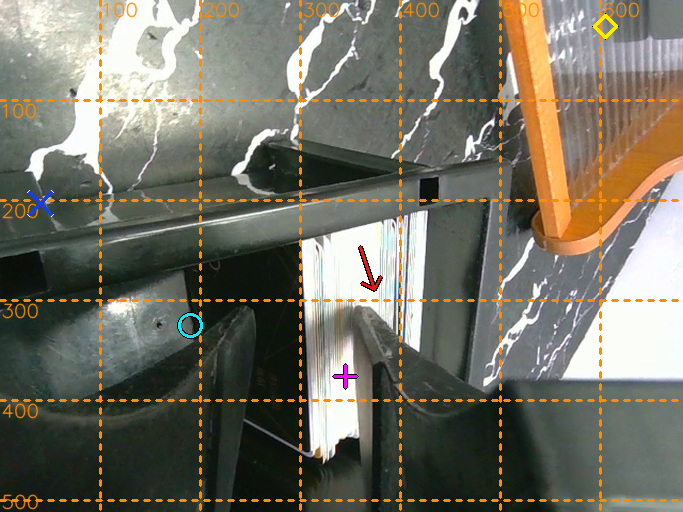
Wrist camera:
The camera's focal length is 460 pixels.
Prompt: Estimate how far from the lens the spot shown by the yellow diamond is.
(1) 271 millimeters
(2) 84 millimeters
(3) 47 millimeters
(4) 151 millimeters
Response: (1) 271 millimeters

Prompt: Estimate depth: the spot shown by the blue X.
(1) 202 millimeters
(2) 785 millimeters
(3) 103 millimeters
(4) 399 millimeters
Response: (3) 103 millimeters

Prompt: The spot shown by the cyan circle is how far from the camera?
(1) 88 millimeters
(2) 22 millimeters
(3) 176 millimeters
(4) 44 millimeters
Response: (3) 176 millimeters

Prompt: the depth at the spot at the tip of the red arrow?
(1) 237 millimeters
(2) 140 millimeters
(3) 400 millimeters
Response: (2) 140 millimeters

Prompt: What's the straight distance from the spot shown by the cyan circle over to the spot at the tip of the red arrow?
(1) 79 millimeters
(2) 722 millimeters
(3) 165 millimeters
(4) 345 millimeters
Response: (1) 79 millimeters

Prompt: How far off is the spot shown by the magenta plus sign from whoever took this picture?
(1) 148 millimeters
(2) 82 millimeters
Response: (1) 148 millimeters

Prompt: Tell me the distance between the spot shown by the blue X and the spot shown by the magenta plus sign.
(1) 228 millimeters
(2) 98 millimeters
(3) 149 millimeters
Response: (2) 98 millimeters

